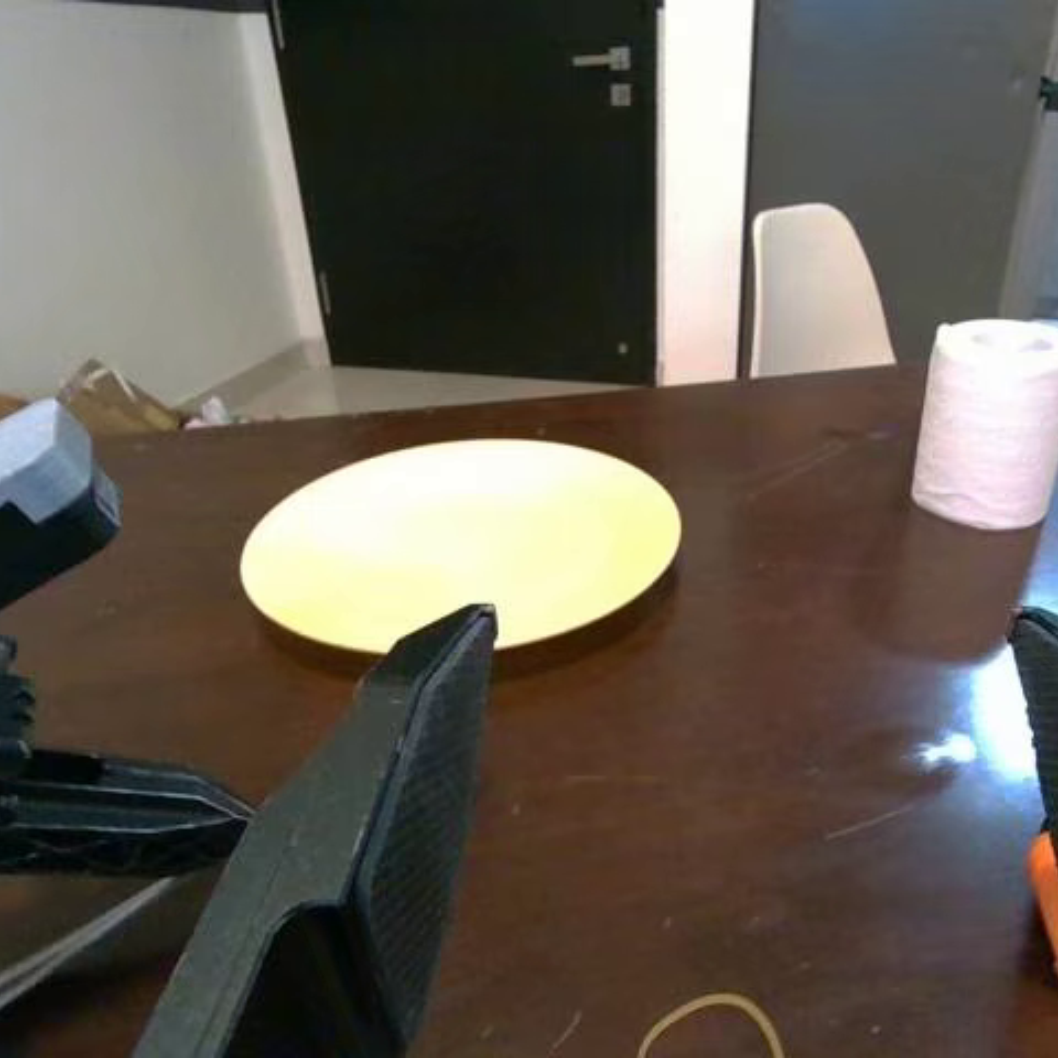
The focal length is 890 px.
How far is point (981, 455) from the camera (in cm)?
46.6
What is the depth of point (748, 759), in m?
0.324
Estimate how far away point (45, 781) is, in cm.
21.5
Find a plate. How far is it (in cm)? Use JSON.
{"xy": [547, 530], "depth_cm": 47.8}
